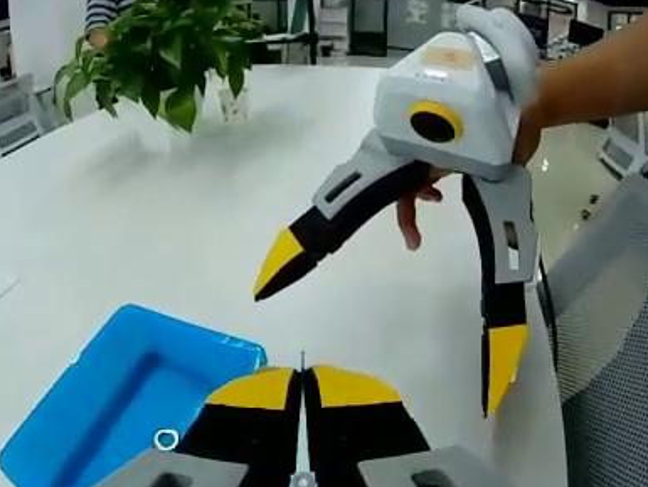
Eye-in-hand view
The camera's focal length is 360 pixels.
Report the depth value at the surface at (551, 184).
About 243.5 centimeters from the camera.
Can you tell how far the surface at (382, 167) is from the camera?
Approximately 20.9 centimeters.
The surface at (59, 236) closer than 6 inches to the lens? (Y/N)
N
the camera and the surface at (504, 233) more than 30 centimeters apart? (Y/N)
N
